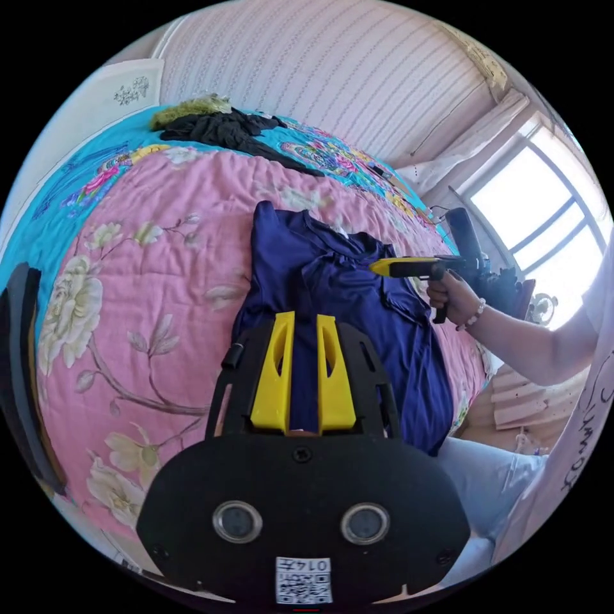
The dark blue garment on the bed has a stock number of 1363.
1. For my depth test, please say which of the spot at x=394, y=348 and the spot at x=264, y=407 is the farther object.
The spot at x=394, y=348
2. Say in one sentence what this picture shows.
A fisheye view shows a gripper with yellow jaws over a dark blue garment on a bed, while a person holds a second yellow-tipped gripper on the right.
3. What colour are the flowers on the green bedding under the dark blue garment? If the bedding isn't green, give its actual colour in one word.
Pink
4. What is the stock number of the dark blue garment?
The dark blue garment's stock number is 1363.
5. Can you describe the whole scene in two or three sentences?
A dark blue garment is spread out on a bed with pink floral bedding, and more bright blue patterned fabric lies beyond it with dark clothing on top. A gripper with yellow jaws is in the foreground, and a person's hand holds another yellow-tipped tool at the right. Bright light comes in through a window on the right side of the room.
6. Find the difference in distance from the camera, the spot at x=275, y=281 versus the spot at x=166, y=337. I need it in cm.
Around 10.1 cm
